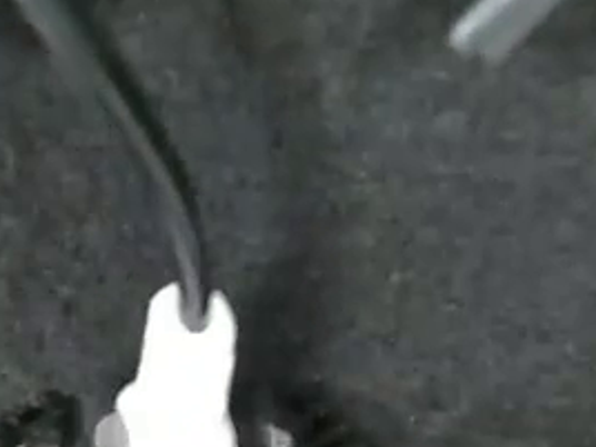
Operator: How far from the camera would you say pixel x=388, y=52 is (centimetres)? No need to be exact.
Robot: Roughly 10cm
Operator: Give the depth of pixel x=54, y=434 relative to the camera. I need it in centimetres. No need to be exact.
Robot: Roughly 11cm
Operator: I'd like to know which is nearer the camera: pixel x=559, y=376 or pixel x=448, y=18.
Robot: Pixel x=448, y=18
